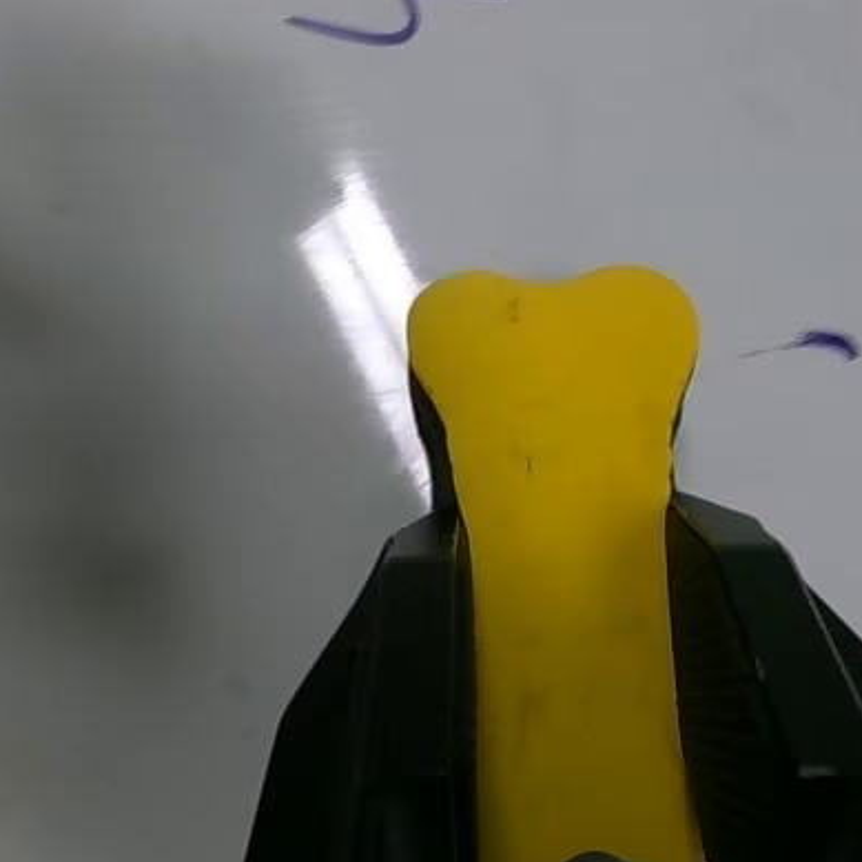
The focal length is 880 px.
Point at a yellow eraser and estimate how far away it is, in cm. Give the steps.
Position in the image: (552, 575)
Endpoints: (551, 283), (576, 856)
Span in pixels = √((576 - 551)² + (856 - 283)²) = 574 px
Physical span ≈ 6.5 cm
Depth = focal length · physical span / span in pixels = 880 · 6.5 / 574 = 10.0 cm
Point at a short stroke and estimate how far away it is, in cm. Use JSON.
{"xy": [803, 342], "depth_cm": 13.6}
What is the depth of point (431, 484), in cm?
11.5
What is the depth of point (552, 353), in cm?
10.5
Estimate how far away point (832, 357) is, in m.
0.136
